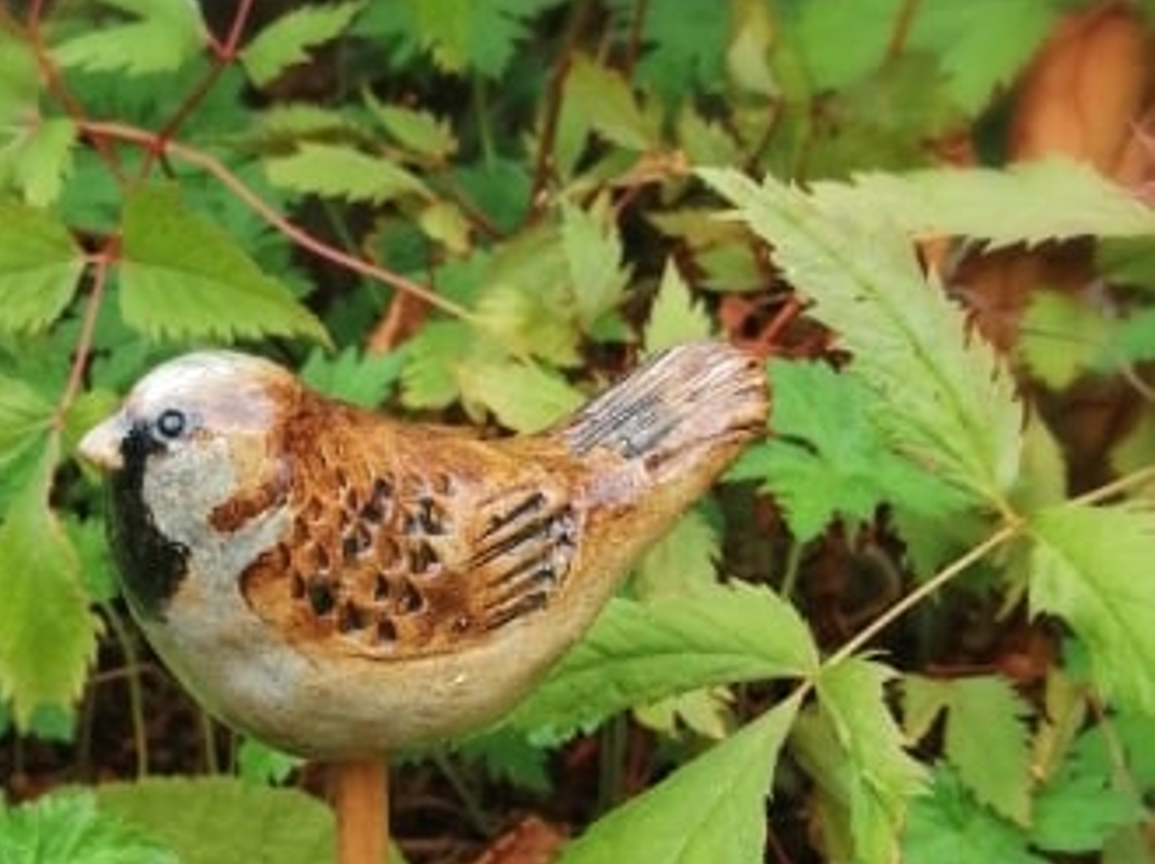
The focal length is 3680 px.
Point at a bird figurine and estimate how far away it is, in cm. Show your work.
Pixel: (393, 540)
Edges: (120, 575), (757, 435)
Span in the image = sqrt((757 - 120)**2 + (575 - 435)**2) = 652 px
Physical span ~ 9.4 cm
Distance = focal length * physical span / span in the image = 3680 * 9.4 / 652 = 53.1 cm
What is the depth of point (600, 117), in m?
0.77
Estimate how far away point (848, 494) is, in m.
0.68
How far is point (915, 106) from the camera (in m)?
0.78
